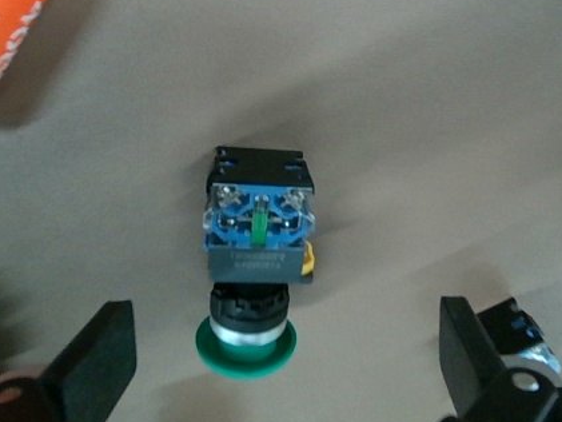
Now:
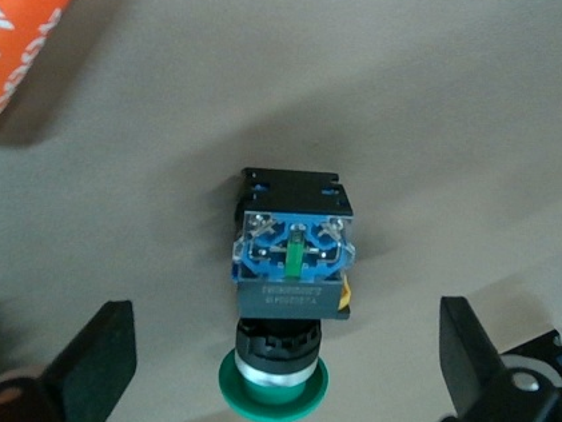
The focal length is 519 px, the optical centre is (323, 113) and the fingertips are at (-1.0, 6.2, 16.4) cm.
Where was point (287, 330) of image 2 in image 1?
[256, 293]
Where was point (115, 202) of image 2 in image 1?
[97, 178]
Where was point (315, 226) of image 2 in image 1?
[278, 197]
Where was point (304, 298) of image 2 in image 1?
[269, 264]
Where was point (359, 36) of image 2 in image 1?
[318, 25]
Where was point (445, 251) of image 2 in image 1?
[406, 224]
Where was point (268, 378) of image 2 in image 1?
[240, 338]
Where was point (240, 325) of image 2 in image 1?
[213, 289]
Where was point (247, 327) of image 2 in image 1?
[219, 291]
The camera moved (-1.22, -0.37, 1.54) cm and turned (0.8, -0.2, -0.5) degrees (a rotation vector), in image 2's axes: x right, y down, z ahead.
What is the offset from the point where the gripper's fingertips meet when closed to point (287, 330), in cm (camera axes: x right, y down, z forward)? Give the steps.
Match in image 1: (256, 293)
Lens distortion: small
Corrected for the turn = (256, 293) rotated by (-0.8, 0.2, 0.5) degrees = (256, 300)
Parallax in x = 256 − 287 = -31 px
Pixels from centre = 256 − 323 = -67 px
Depth = (focal length × move right − pixels from centre × move ahead) ÷ parallax = (519 × (-1.22) − (-67) × 1.54) ÷ (-31) = (-633.18 − (-103.18)) ÷ (-31) = -530 ÷ (-31) = 17.1 cm
Right of the camera = (x − centre x) × depth ÷ focal length = (287 − 323) × 17.1 ÷ 519 = -1.2 cm
Down from the camera = (y − centre y) × depth ÷ focal length = (330 − 113) × 17.1 ÷ 519 = 7.1 cm
From the fingertips = (right, down, depth) − fingertips = (-1.2, 7.1, 17.1) − (-1.0, 6.2, 16.4) = (-0.2, 0.9, 0.7) cm
Between the fingers? maybe
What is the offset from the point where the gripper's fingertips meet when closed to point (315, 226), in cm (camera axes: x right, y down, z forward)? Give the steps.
Match in image 1: (278, 197)
Lens distortion: small
Corrected for the turn = (278, 197) rotated by (-0.8, 0.2, 0.5) degrees = (279, 204)
Parallax in x = 279 − 315 = -36 px
Pixels from centre = 279 − 323 = -44 px
Depth = (focal length × move right − pixels from centre × move ahead) ÷ parallax = (519 × (-1.22) − (-44) × 1.54) ÷ (-36) = (-633.18 − (-67.76)) ÷ (-36) = -565.42 ÷ (-36) = 15.7 cm
Right of the camera = (x − centre x) × depth ÷ focal length = (315 − 323) × 15.7 ÷ 519 = -0.2 cm
Down from the camera = (y − centre y) × depth ÷ focal length = (226 − 113) × 15.7 ÷ 519 = 3.4 cm
From the fingertips = (right, down, depth) − fingertips = (-0.2, 3.4, 15.7) − (-1.0, 6.2, 16.4) = (0.8, -2.8, -0.7) cm
Between the fingers? no
